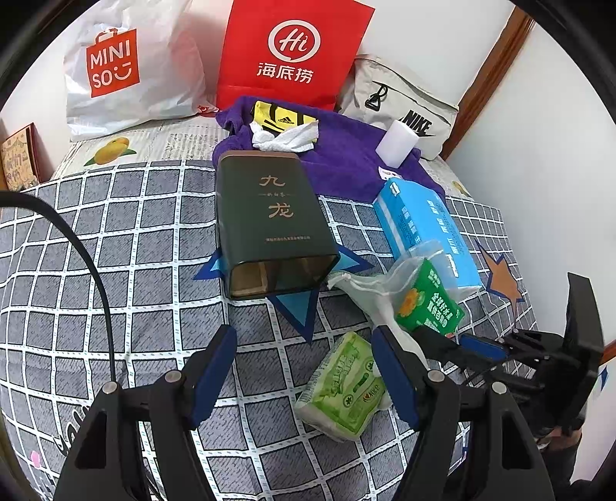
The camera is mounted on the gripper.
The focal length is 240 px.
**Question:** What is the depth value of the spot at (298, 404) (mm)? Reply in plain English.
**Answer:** The spot at (298, 404) is at a depth of 154 millimetres.

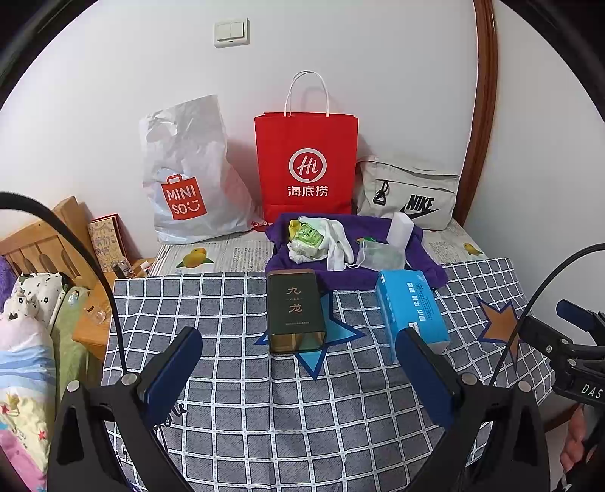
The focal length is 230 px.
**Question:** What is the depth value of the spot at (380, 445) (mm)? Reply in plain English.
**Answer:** The spot at (380, 445) is at a depth of 224 millimetres.

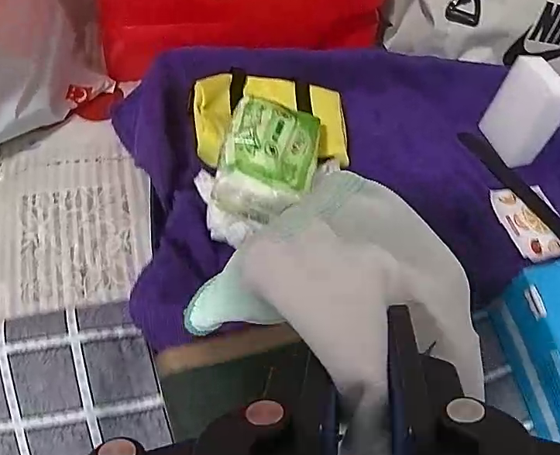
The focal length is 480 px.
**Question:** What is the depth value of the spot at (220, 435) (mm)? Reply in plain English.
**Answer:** The spot at (220, 435) is at a depth of 73 millimetres.

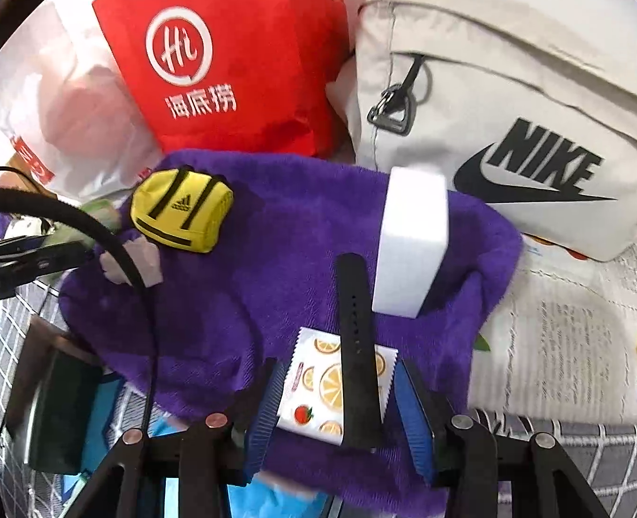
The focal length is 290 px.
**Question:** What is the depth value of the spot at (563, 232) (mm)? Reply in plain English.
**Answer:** The spot at (563, 232) is at a depth of 180 millimetres.

